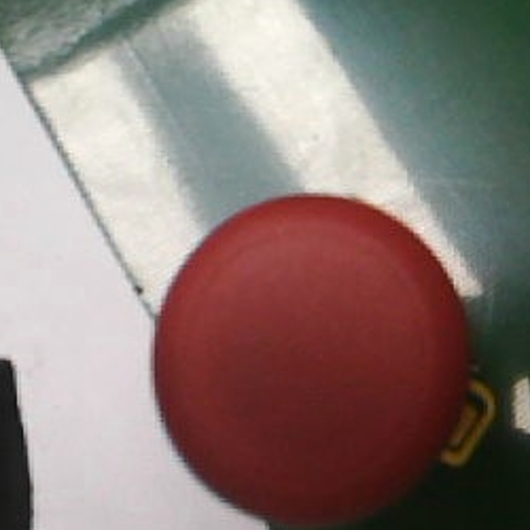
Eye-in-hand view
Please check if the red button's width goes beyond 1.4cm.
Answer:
Yes.
